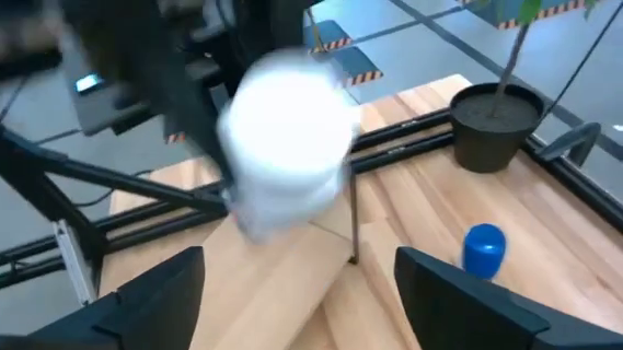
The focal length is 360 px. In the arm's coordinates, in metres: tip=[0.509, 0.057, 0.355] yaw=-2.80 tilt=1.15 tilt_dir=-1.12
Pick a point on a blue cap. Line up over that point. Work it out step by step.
Blue cap: at (484, 251)
Going straight down, the gripper lands: below the picture
Gap right in the picture ≈ 0.158 m
Gap up in the picture ≈ 0.160 m
Picture right, in the arm's axes = (cos(yaw), sin(yaw)) = (cos(-2.80), sin(-2.80)) = (-0.942, -0.335)
Picture up, in the arm's axes = (-sin(yaw), cos(yaw)) = (0.335, -0.942)
Move = gap right × picture right + gap up × picture up = 0.158 × (-0.942, -0.335) + 0.160 × (0.335, -0.942) = (-0.095, -0.204) m
Goal = tip + move = (0.509, 0.057) + (-0.095, -0.204) = (0.414, -0.147) m
Length of the move = √((-0.095)² + (-0.204)²) = 0.225 m
Lined up before moving (within 0.02 m)? 0.225 ≥ 0.02, so no
